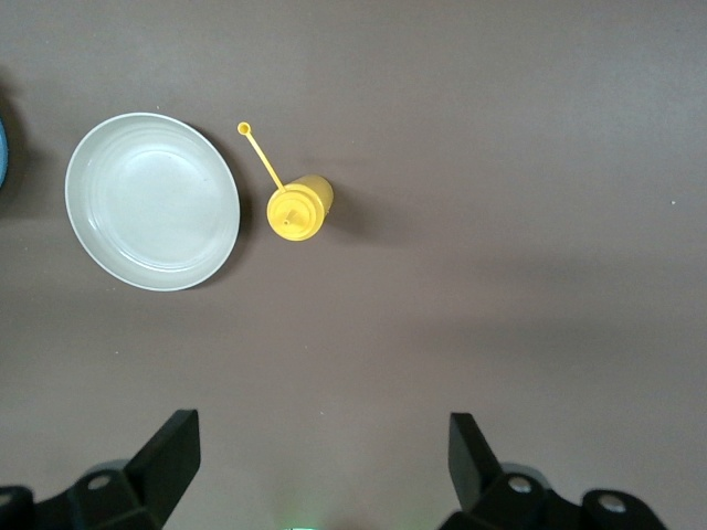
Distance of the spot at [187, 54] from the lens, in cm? 45.4 cm
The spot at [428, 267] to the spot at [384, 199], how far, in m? 0.094 m
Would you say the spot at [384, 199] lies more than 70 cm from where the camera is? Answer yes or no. No
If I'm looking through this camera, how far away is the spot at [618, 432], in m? 0.545 m
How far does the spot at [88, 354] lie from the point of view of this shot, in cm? 55.2 cm
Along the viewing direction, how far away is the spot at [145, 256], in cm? 50.6 cm
